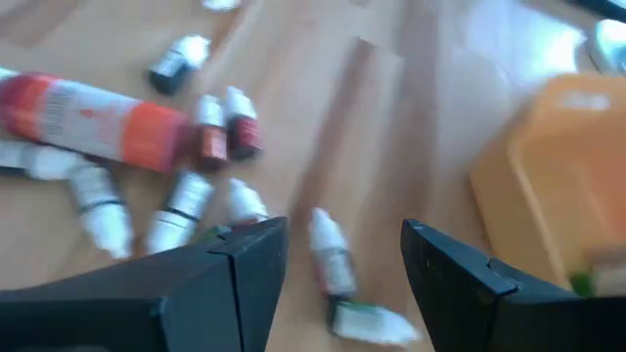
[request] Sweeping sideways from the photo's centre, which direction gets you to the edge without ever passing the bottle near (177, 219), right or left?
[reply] right
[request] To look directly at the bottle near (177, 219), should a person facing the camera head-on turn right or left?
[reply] right
